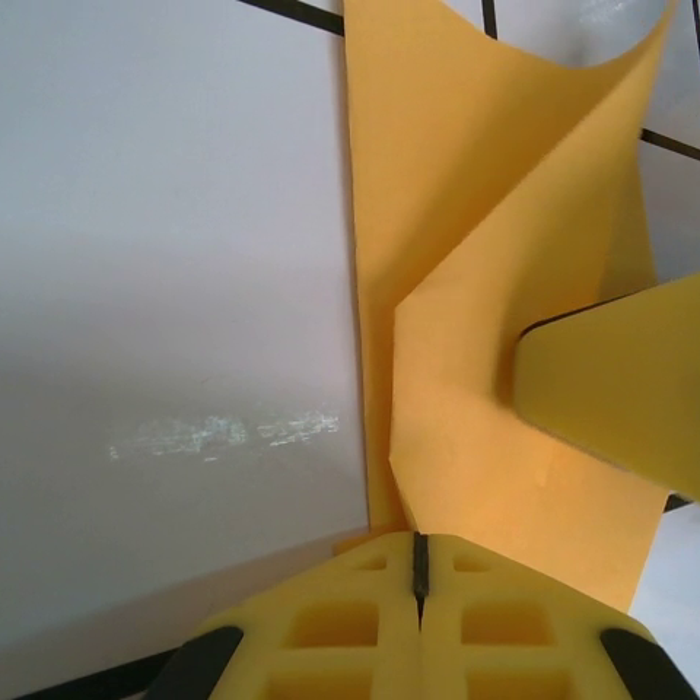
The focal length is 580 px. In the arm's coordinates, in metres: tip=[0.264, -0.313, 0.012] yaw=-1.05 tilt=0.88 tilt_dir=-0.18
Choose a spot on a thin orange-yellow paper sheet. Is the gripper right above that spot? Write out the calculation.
Thin orange-yellow paper sheet: at (500, 222)
Where the gripper would land: (401, 558)
Error right in the image: about 0.017 m
Error up in the image: about 0.063 m
Image right, in the arm's axes = (cos(yaw), sin(yaw)) = (cos(-1.05), sin(-1.05)) = (0.498, -0.867)
Image up, in the arm's axes = (-sin(yaw), cos(yaw)) = (0.867, 0.498)
Move = error right * image right + error up * image up = 0.017 * (0.498, -0.867) + 0.063 * (0.867, 0.498) = (0.063, 0.017) m
New position = tip + move = (0.264, -0.313) + (0.063, 0.017) = (0.327, -0.296) m
Length of the move = sqrt(0.063^2 + 0.017^2) = 0.065 m
Lined up (within 0.02 m)? 0.065 >= 0.02, so no
